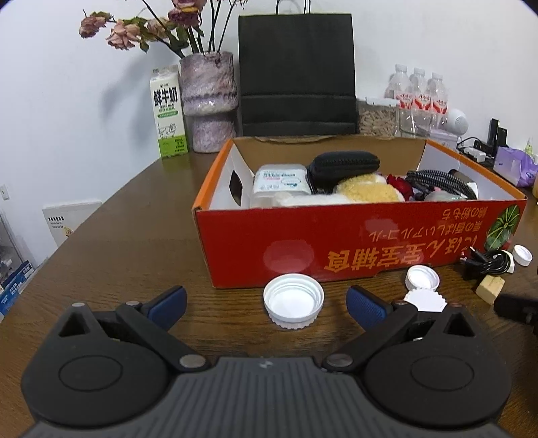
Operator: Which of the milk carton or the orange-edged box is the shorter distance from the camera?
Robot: orange-edged box
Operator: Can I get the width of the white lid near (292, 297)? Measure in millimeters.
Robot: 41
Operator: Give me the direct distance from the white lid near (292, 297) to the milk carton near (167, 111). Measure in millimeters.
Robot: 563
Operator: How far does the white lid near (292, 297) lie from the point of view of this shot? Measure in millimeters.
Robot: 171
